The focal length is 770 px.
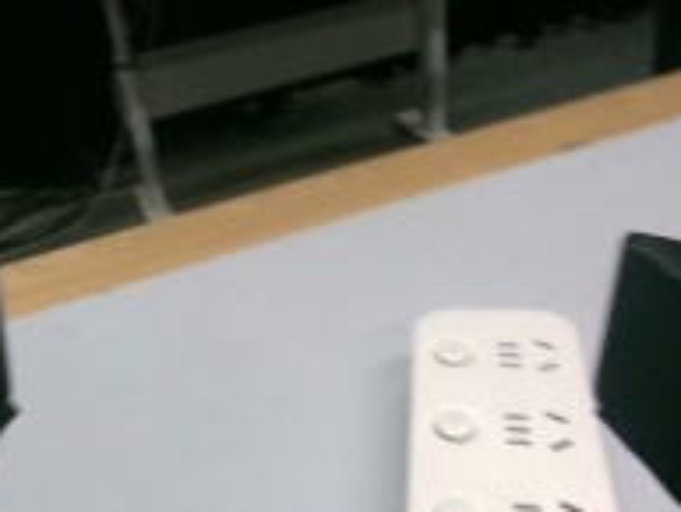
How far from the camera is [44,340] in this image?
412 millimetres

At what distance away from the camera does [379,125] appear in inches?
90.31

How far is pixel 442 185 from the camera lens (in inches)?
22.14

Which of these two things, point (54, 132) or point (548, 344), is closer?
point (548, 344)

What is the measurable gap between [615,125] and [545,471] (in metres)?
0.410

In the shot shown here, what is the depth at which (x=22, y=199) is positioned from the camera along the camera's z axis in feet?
7.008

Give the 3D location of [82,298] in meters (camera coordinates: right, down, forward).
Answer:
(-0.154, 0.025, 0.444)

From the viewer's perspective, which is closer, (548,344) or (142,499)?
(142,499)

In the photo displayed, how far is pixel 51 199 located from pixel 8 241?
23.3cm

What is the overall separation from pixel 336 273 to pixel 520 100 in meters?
2.073

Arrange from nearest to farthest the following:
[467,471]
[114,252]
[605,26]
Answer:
[467,471]
[114,252]
[605,26]

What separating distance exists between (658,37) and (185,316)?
5.059 ft

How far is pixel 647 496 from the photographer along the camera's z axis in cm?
29.8

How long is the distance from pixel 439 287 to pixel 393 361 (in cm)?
6.6

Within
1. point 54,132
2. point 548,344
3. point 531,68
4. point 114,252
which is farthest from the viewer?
point 531,68

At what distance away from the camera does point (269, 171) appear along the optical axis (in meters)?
2.104

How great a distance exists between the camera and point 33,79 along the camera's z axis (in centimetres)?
198.8

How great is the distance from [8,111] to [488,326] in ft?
6.494

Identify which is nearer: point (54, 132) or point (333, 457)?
point (333, 457)

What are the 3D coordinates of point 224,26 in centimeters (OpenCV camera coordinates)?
(-36.1, -69.7, 236.8)

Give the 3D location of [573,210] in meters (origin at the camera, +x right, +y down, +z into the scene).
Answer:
(0.138, -0.027, 0.484)

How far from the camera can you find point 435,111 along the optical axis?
2.128 m

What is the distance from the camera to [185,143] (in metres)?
2.314
